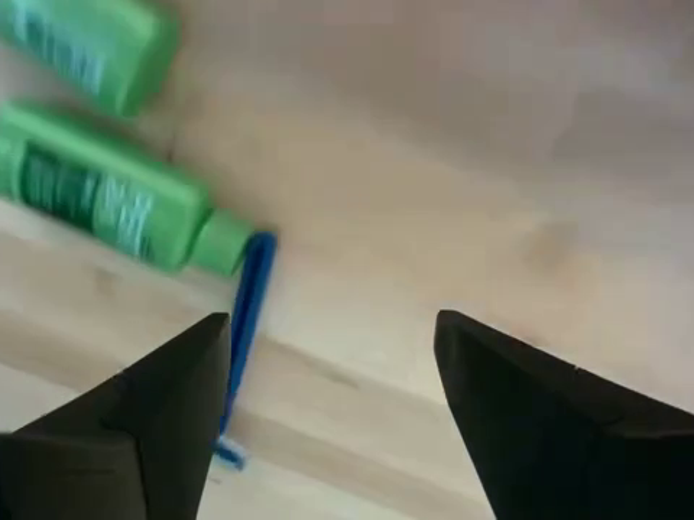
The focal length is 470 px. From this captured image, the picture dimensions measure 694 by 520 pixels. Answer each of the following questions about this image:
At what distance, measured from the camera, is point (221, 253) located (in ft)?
0.534

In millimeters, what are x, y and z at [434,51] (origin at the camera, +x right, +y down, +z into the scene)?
(27, -66, 153)

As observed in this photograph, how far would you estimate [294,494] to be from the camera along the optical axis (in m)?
0.240

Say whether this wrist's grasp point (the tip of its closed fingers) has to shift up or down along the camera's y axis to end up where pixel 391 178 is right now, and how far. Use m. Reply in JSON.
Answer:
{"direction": "up", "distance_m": 0.047}

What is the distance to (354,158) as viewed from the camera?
0.168 metres

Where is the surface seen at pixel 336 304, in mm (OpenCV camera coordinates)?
(-5, 18, 193)

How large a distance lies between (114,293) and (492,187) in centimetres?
16.1

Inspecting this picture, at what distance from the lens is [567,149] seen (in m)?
0.162

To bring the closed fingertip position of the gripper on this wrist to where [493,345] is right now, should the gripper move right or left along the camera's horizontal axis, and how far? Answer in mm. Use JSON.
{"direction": "right", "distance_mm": 27}

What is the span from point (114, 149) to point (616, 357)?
20.2 centimetres

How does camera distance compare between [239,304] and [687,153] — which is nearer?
[687,153]

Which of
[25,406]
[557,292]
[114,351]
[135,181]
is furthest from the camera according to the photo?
[25,406]

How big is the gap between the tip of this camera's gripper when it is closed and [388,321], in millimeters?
86

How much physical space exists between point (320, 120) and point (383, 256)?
56mm

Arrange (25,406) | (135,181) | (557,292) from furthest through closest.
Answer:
(25,406)
(557,292)
(135,181)

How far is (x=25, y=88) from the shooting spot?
165 millimetres

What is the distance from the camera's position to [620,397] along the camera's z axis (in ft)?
0.229

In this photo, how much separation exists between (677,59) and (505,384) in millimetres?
128

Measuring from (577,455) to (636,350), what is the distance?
149mm

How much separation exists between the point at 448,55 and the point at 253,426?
17.9 cm

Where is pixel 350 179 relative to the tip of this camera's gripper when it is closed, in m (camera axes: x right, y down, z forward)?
(0.002, -0.047, 0.062)

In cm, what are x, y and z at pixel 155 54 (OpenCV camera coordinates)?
(-6.1, -6.5, 14.3)

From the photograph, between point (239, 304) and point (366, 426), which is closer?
point (239, 304)

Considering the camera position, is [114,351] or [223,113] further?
[114,351]

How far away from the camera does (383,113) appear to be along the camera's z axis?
0.162 meters

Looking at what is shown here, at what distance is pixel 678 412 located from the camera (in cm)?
6.8

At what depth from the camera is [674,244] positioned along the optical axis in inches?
6.81
